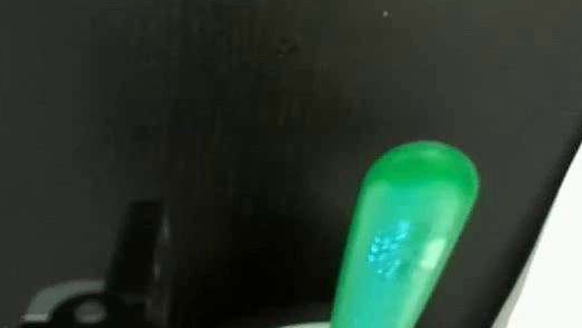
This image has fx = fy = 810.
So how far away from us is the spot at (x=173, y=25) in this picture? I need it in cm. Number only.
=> 23.6
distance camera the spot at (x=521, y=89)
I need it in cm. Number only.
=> 25.2
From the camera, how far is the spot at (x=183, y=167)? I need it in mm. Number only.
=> 245
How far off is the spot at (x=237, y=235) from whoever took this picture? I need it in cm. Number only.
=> 25.1
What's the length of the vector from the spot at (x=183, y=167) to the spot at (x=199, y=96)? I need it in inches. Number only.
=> 0.9
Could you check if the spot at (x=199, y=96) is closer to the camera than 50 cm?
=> yes
